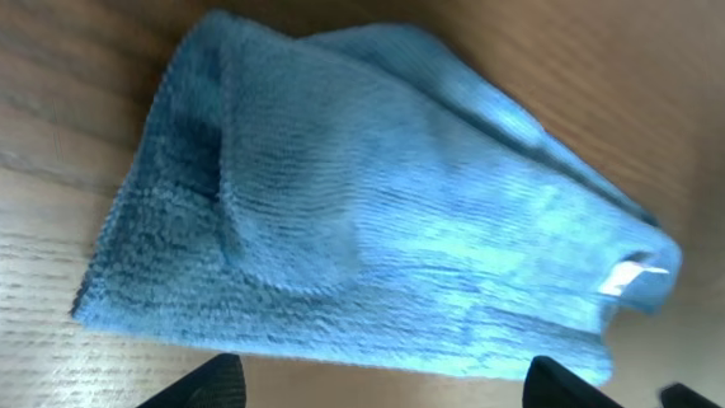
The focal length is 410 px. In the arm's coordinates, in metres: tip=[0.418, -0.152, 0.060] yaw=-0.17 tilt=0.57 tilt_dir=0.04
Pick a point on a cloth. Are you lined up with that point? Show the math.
Cloth: pixel (358, 220)
Going straight down, the gripper lands at: (299, 291)
Offset right in the image ≈ 0.020 m
Offset up in the image ≈ 0.022 m
Image right, in the arm's axes = (cos(yaw), sin(yaw)) = (cos(-0.17), sin(-0.17)) = (0.986, -0.169)
Image up, in the arm's axes = (-sin(yaw), cos(yaw)) = (0.169, 0.986)
Move = offset right × image right + offset up × image up = 0.020 × (0.986, -0.169) + 0.022 × (0.169, 0.986) = (0.023, 0.018) m
Goal = tip + move = (0.418, -0.152) + (0.023, 0.018) = (0.441, -0.134) m
Distance to move = √(0.023² + 0.018²) = 0.029 m
Lined up (within 0.02 m)? 0.029 ≥ 0.02, so no
